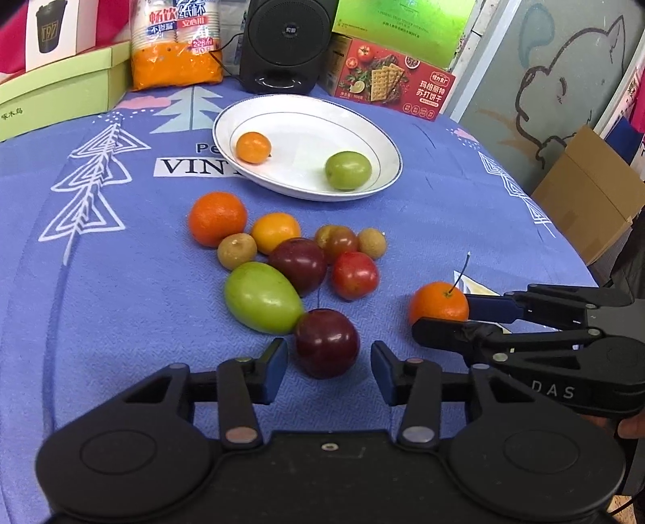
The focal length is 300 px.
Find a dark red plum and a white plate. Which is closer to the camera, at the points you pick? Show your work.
Dark red plum: pixel (326, 342), depth ≈ 14.4 cm
White plate: pixel (375, 134), depth ≈ 33.2 cm
Comparison: 14.4 < 33.2
Answer: dark red plum
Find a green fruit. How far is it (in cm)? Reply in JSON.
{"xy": [347, 171], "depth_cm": 25.6}
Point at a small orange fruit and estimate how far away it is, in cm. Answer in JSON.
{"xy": [253, 146], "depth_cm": 25.0}
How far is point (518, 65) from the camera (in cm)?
53.4
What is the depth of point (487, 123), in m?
0.692
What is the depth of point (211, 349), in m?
0.150
